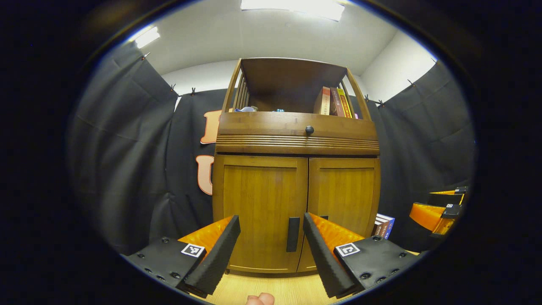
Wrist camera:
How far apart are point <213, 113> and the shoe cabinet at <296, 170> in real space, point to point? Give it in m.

approximately 0.880 metres

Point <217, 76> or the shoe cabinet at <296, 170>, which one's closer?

the shoe cabinet at <296, 170>

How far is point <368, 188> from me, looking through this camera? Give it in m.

approximately 0.363 metres

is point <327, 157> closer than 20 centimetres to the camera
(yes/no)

no

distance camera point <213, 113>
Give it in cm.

approximately 95.4 centimetres

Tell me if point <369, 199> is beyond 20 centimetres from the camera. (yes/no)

yes

